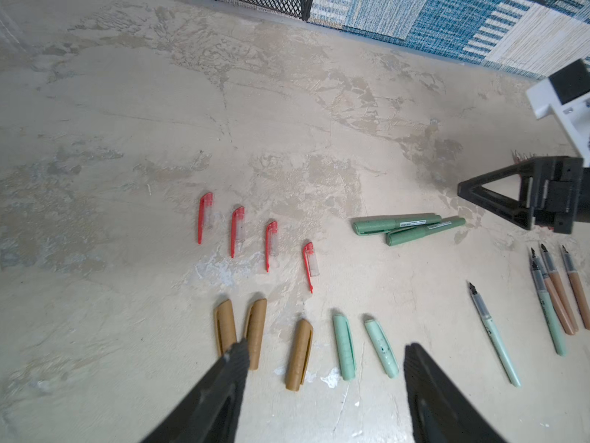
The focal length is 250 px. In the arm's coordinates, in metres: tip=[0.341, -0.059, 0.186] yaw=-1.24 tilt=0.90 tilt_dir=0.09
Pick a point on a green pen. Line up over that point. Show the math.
Green pen: pixel (487, 319)
Where the gripper would land: (272, 341)
Offset right in the picture: about 0.275 m
Offset up in the picture: about 0.019 m
Picture right, in the arm's axes = (cos(yaw), sin(yaw)) = (cos(-1.24), sin(-1.24)) = (0.325, -0.946)
Picture up, in the arm's axes = (-sin(yaw), cos(yaw)) = (0.946, 0.325)
Move = offset right * picture right + offset up * picture up = 0.275 * (0.325, -0.946) + 0.019 * (0.946, 0.325) = (0.107, -0.254) m
Target = tip + move = (0.341, -0.059) + (0.107, -0.254) = (0.448, -0.313) m
Length of the move = sqrt(0.107^2 + (-0.254)^2) = 0.276 m
Lined up before moving (within 0.02 m)? 0.276 >= 0.02, so no
